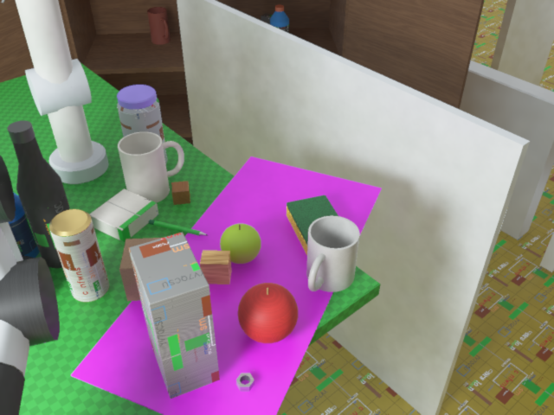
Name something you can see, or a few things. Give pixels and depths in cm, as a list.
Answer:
- mug [147,166]: 92.3 cm
- box [124,214]: 90.7 cm

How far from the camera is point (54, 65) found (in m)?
0.886

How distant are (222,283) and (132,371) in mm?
180

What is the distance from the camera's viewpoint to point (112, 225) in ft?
2.911

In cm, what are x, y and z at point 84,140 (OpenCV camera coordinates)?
(-34.1, -11.9, 99.4)

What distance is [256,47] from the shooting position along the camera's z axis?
1.351 m

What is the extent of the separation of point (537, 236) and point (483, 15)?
2194mm

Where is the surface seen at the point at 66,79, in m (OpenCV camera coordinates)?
(-0.343, -0.209, 0.912)

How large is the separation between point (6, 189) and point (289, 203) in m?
0.423

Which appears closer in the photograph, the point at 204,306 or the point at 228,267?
the point at 204,306

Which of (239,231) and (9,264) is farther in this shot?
(239,231)

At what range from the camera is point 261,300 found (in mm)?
704

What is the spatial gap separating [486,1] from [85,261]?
12.662 feet

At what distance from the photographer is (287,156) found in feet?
4.741

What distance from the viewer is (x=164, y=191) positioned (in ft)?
3.207

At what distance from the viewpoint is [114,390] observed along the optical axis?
68.6 centimetres

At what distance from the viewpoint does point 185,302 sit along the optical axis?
58.8 centimetres

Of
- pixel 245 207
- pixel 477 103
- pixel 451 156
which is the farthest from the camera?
pixel 477 103
